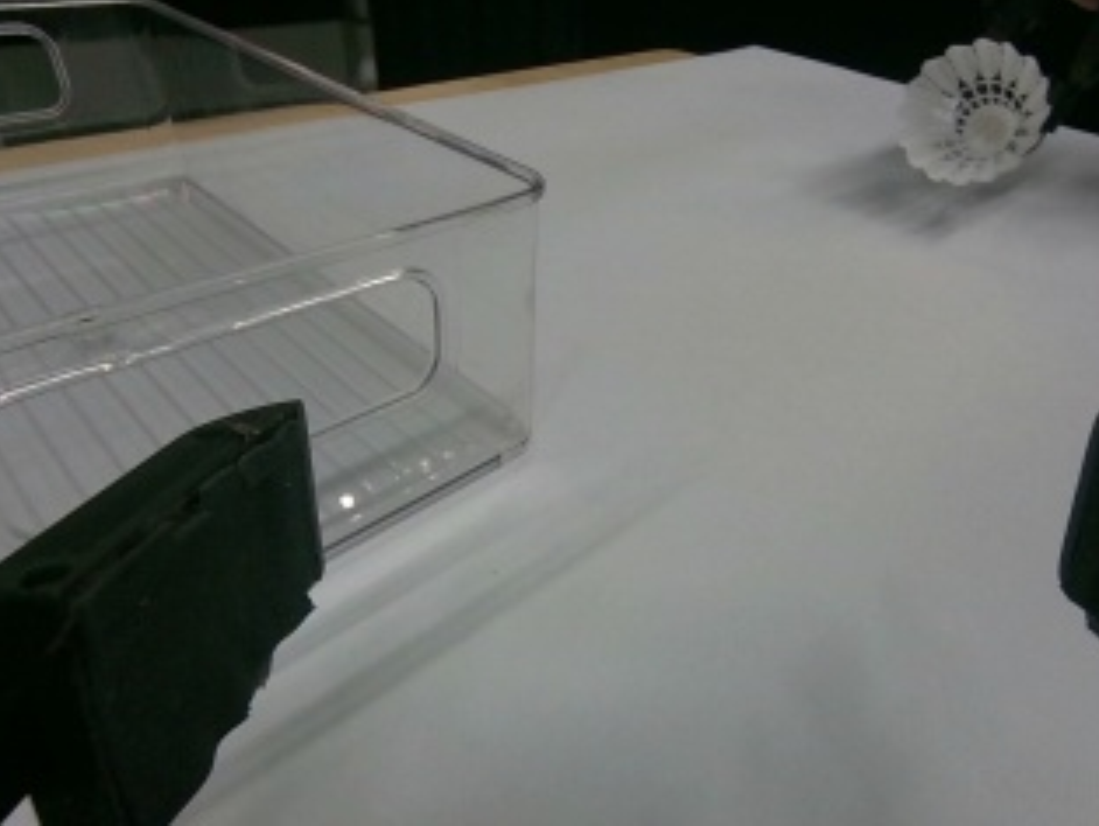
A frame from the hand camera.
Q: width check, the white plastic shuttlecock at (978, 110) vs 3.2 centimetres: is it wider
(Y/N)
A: Y
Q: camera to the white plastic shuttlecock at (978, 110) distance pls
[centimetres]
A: 37.5
